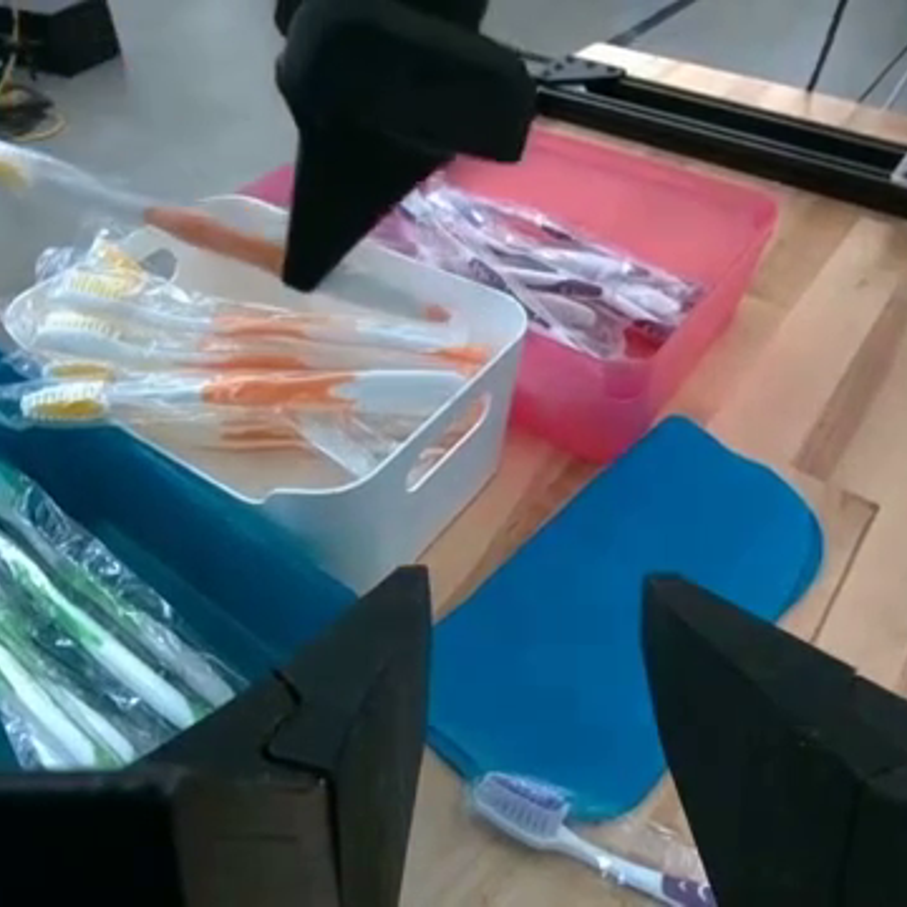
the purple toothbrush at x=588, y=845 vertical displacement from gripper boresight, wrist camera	down by 0.152m
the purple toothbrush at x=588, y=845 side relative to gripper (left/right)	right
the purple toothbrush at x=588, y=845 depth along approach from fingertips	0.109m
